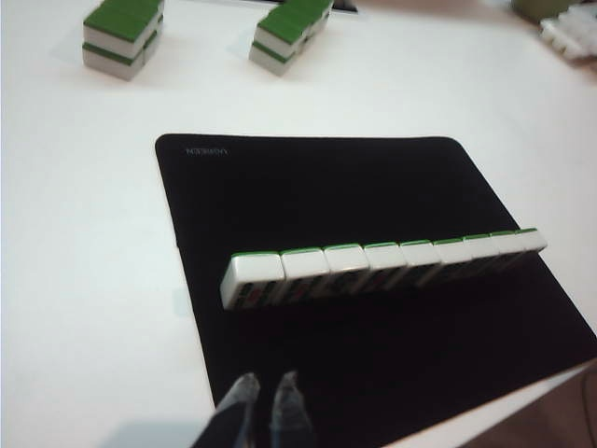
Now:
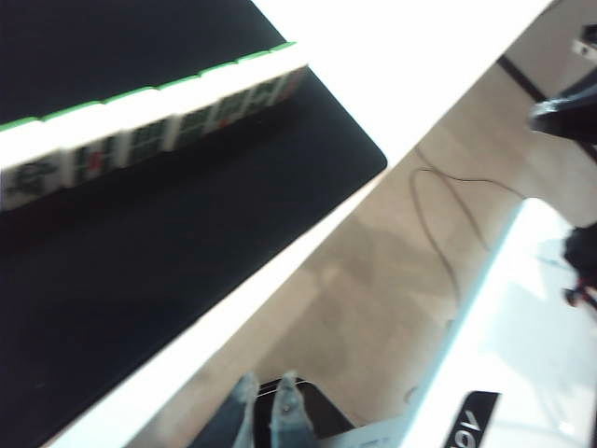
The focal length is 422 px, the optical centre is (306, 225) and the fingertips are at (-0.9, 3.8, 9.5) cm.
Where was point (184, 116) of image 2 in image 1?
[446, 265]
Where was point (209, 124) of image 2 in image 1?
[454, 275]
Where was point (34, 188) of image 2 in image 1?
[337, 288]
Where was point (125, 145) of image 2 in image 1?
[400, 275]
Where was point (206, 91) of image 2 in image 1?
[464, 251]
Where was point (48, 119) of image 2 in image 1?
[366, 248]
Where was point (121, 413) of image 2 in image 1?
out of view
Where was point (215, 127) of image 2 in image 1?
[455, 277]
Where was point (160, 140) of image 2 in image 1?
[419, 277]
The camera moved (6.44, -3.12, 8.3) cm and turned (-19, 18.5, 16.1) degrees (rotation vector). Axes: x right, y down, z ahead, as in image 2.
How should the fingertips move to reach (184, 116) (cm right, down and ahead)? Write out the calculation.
Match in image 1: (446, 265)
Lens distortion: small
Without the rotation = (446, 265) rotated by (19, -18.5, -16.1) degrees = (293, 104)
Parallax in x = 293 - 184 = 109 px
Pixels from centre = 293 - 306 = -13 px
Depth = (focal length * move right - pixels from centre * move ahead) / parallax = (422 * 6.44 - (-13) * 8.3) / 109 = (2717.68 - (-107.9)) / 109 = 2825.58 / 109 = 25.9 cm
Right of the camera = (x - centre x) * depth / focal length = (184 - 306) * 25.9 / 422 = -7.5 cm
Down from the camera = (y - centre y) * depth / focal length = (116 - 225) * 25.9 / 422 = -6.7 cm
Offset = (right, down, depth) - fingertips = (-7.5, -6.7, 25.9) - (-0.9, 3.8, 9.5) = (-6.6, -10.5, 16.4) cm
Would the fingertips close on that exact spot? no
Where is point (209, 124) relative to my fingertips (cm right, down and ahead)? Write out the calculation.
Match in image 1: (454, 275)
Lens distortion: small
Without the rotation = (454, 275) rotated by (19, -18.5, -16.1) degrees = (303, 112)
Parallax in x = 303 - 209 = 94 px
Pixels from centre = 303 - 306 = -3 px
Depth = (focal length * move right - pixels from centre * move ahead) / parallax = (422 * 6.44 - (-3) * 8.3) / 94 = (2717.68 - (-24.9)) / 94 = 2742.58 / 94 = 29.2 cm
Right of the camera = (x - centre x) * depth / focal length = (209 - 306) * 29.2 / 422 = -6.7 cm
Down from the camera = (y - centre y) * depth / focal length = (124 - 225) * 29.2 / 422 = -7.0 cm
Offset = (right, down, depth) - fingertips = (-6.7, -7.0, 29.2) - (-0.9, 3.8, 9.5) = (-5.8, -10.8, 19.7) cm
Would the fingertips close on that exact spot? no
